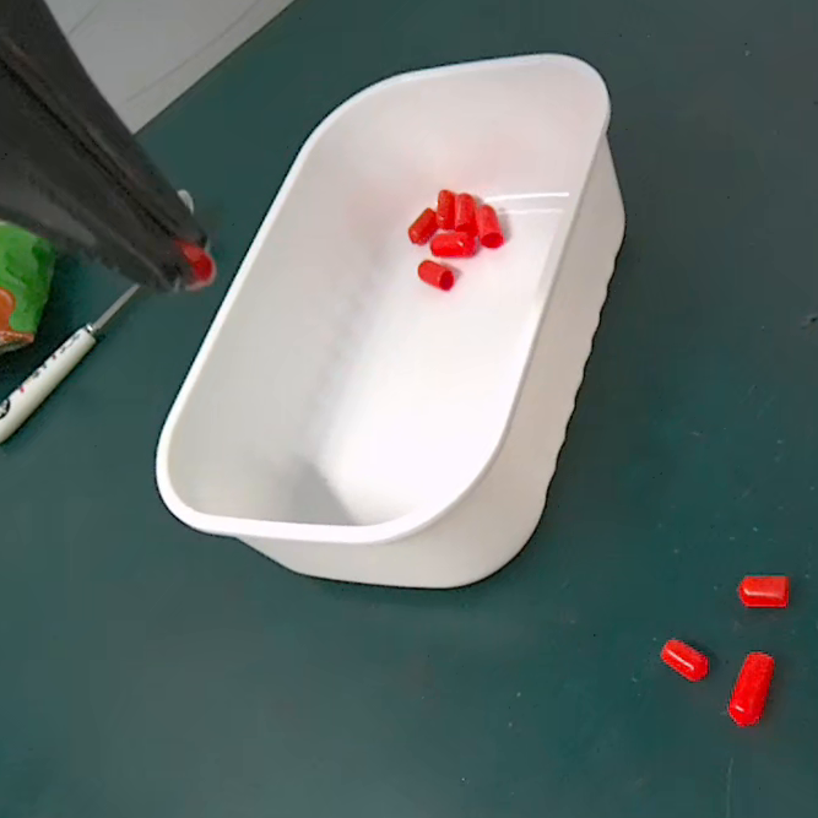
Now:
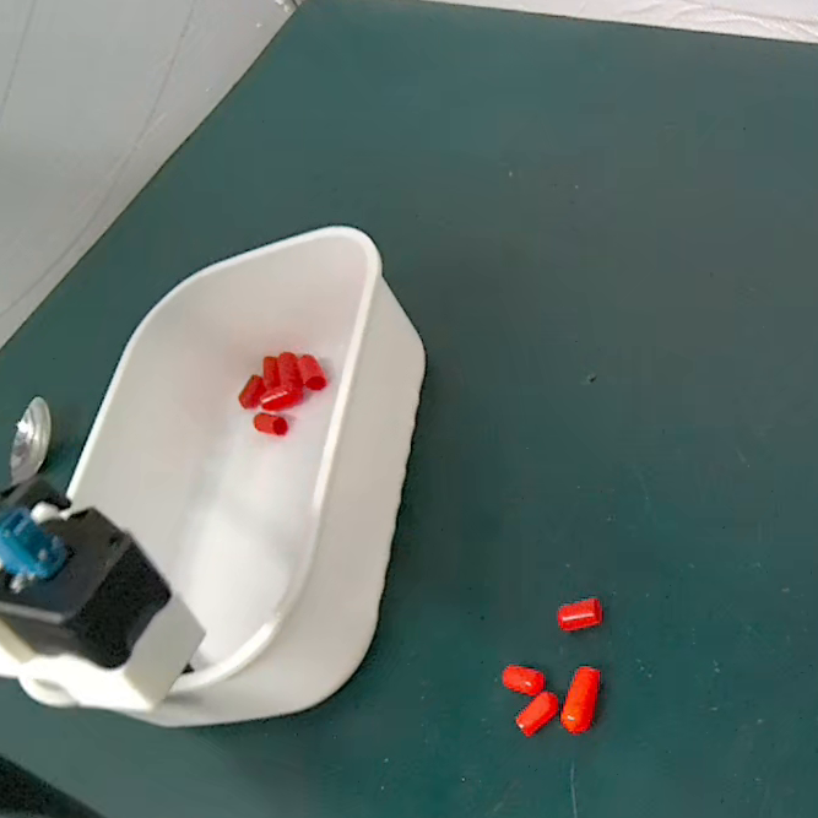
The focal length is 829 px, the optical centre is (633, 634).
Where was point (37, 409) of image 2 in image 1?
[185, 198]
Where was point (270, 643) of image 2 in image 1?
[427, 525]
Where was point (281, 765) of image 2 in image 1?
[405, 665]
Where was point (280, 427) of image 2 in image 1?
[445, 280]
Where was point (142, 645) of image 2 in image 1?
moved
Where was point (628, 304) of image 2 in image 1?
out of view
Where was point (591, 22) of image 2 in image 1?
out of view
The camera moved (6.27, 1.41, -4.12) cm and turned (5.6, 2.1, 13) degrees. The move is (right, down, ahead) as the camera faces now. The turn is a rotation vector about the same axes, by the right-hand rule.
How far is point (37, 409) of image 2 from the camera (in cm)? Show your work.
Match in image 1: (185, 198)
Lens distortion: small, but non-square pixels can throw off triangulation
Depth ≈ 58.3 cm
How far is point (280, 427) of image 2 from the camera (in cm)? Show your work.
Match in image 1: (445, 280)
Lens distortion: small, but non-square pixels can throw off triangulation
Depth ≈ 49.7 cm
